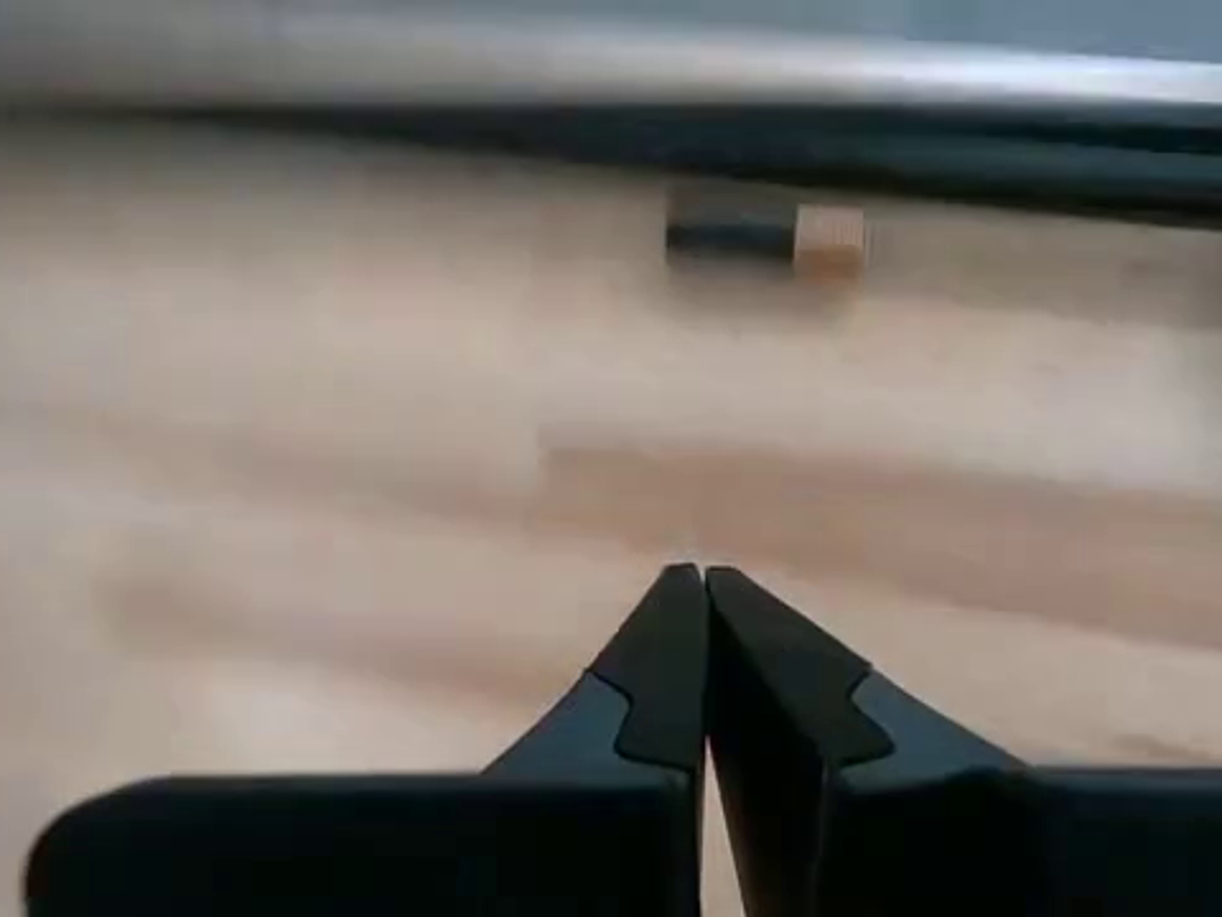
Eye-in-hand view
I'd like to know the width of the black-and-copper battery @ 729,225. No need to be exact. about 16 millimeters
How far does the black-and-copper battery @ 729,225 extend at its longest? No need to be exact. about 49 millimeters
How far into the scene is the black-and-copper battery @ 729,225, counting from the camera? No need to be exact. about 206 millimeters
